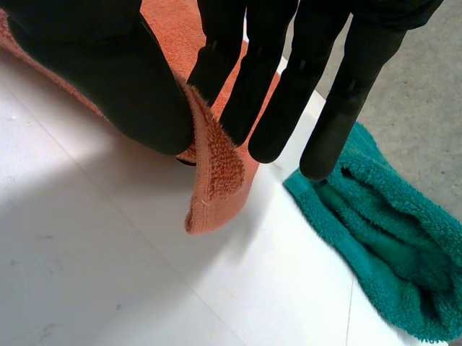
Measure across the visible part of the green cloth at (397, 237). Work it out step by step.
Physical span ~ 8.0 cm
Opposite edges: (354, 271), (437, 206)
Apparent span = sqrt((437 - 354)**2 + (271 - 206)**2) = 105 px
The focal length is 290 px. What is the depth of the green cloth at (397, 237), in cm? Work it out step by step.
Depth = focal length * physical span / apparent span = 290 * 8.0 / 105 = 22.1 cm
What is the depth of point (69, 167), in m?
0.141
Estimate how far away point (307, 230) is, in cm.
22.9
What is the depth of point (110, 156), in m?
0.157
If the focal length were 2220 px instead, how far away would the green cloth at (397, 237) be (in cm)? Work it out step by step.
Depth = focal length * physical span / apparent span = 2220 * 8.0 / 105 = 169.1 cm
